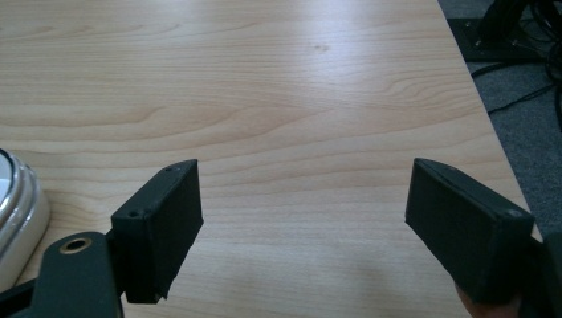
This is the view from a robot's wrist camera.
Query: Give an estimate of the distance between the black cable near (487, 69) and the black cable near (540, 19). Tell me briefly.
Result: Around 36.2 cm.
